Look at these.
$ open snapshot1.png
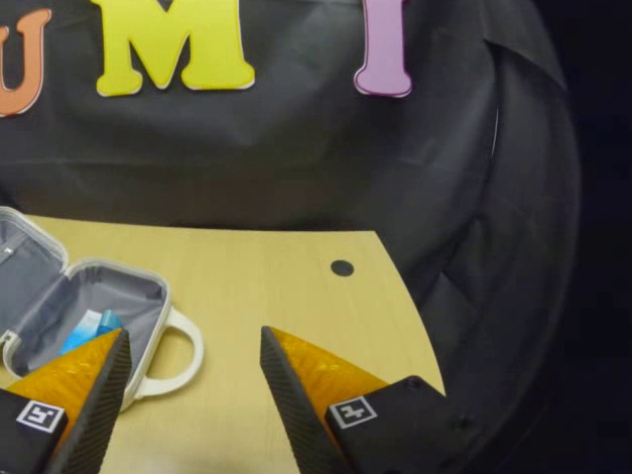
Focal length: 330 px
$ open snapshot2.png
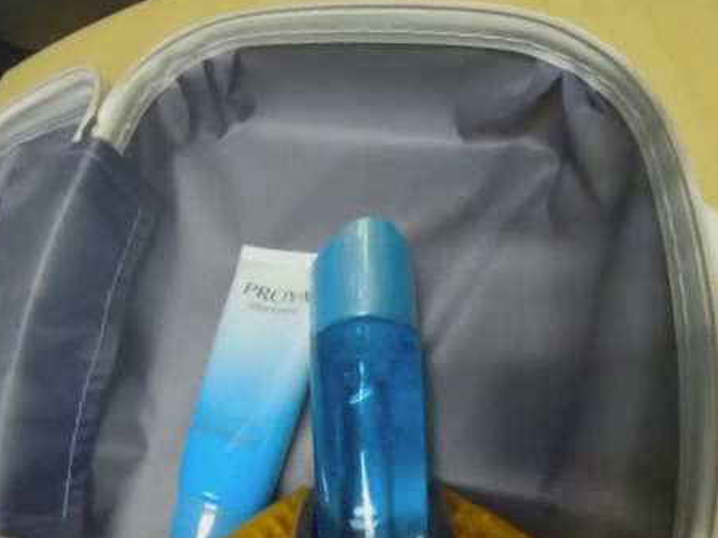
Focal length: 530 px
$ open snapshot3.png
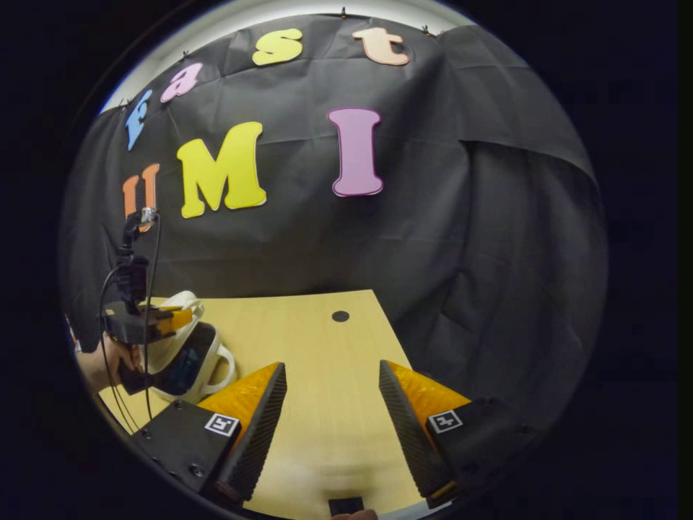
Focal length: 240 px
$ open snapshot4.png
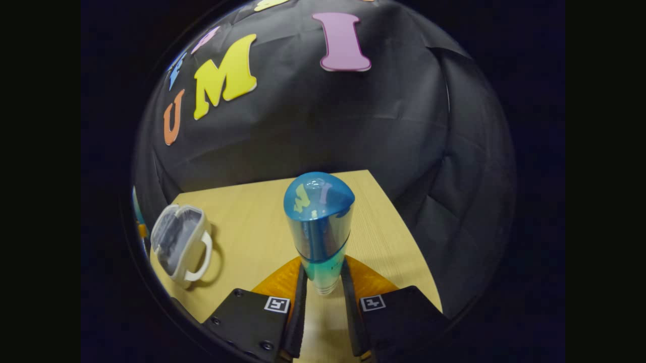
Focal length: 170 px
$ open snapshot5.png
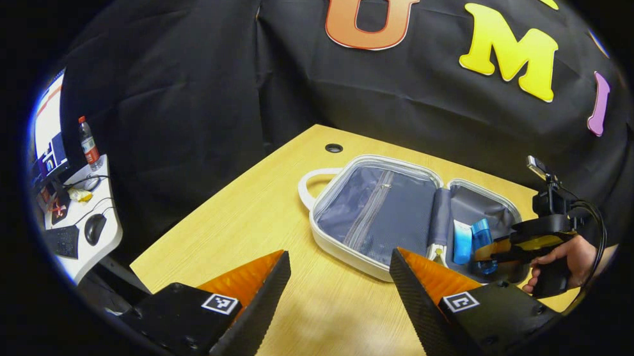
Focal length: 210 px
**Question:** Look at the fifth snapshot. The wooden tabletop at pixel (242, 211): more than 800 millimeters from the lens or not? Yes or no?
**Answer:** no

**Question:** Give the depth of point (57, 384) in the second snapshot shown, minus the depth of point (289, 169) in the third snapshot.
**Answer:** -480 millimeters

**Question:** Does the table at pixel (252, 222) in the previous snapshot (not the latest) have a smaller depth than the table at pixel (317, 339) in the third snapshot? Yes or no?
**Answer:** yes

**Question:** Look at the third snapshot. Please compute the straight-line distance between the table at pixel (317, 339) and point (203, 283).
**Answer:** 544 millimeters

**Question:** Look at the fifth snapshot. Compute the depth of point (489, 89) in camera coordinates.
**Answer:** 372 millimeters

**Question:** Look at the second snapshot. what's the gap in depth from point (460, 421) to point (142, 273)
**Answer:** 32 millimeters

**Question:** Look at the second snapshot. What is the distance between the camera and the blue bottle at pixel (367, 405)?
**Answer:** 156 millimeters

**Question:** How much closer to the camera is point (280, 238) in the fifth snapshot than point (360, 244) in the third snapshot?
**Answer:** 451 millimeters

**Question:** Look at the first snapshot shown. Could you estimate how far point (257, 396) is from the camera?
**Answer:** 425 millimeters

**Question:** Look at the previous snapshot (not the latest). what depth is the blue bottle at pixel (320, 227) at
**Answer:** 64 millimeters

